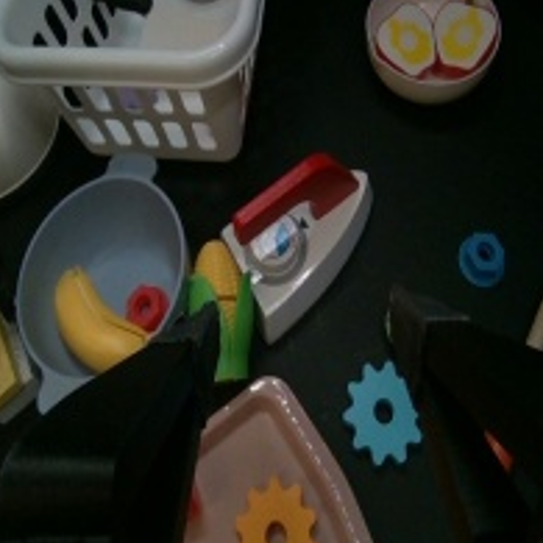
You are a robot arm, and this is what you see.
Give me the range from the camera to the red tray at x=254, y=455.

0.294 meters.

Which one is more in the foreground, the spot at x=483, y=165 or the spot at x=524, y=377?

The spot at x=524, y=377.

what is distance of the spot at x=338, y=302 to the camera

0.331 meters.

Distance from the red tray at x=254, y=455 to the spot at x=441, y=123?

0.271 meters.

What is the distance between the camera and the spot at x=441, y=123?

0.390 meters.

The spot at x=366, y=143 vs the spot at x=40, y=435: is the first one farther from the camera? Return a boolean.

True

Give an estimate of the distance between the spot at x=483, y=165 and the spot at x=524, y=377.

0.322 meters.

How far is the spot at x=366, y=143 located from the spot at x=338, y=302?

0.124 meters.

